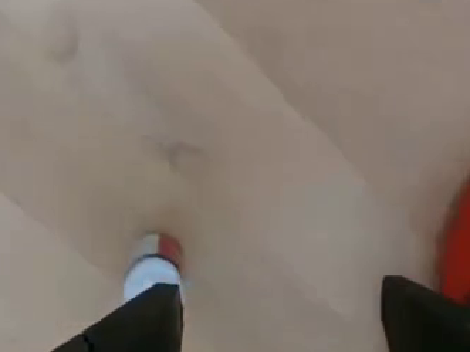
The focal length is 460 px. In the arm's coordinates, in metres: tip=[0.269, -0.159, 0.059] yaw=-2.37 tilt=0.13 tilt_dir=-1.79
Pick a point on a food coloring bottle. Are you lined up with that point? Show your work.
Food coloring bottle: at (155, 261)
Going straight down, the gripper lands at: (249, 216)
Error right in the picture ≈ -0.034 m
Error up in the picture ≈ -0.012 m
Picture right, in the arm's axes = (cos(yaw), sin(yaw)) = (cos(-2.37), sin(-2.37)) = (-0.717, -0.697)
Picture up, in the arm's axes = (-sin(yaw), cos(yaw)) = (0.697, -0.717)
Move = error right × picture right + error up × picture up = -0.034 × (-0.717, -0.697) + (-0.012) × (0.697, -0.717) = (0.016, 0.032) m
Target = tip + move = (0.269, -0.159) + (0.016, 0.032) = (0.285, -0.127) m
Distance to move = √(0.016² + 0.032²) = 0.036 m
Lined up (within 0.02 m)? 0.036 ≥ 0.02, so no
